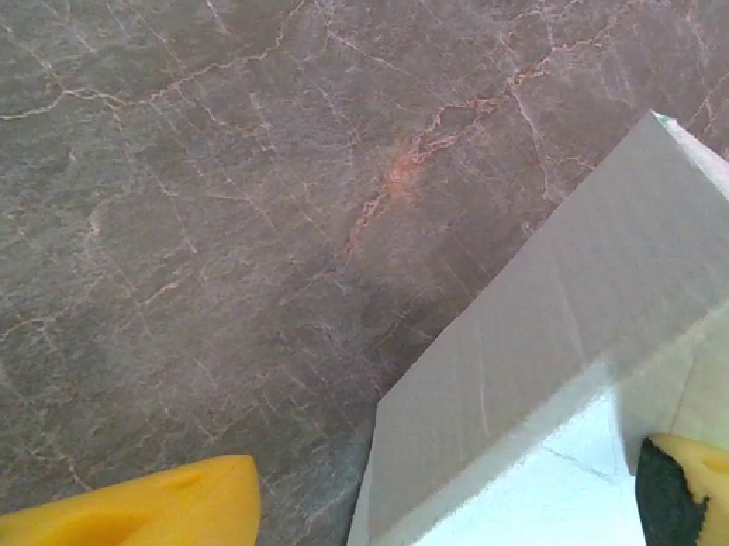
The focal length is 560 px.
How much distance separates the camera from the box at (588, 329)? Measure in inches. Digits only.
4
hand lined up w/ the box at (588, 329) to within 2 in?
Yes.
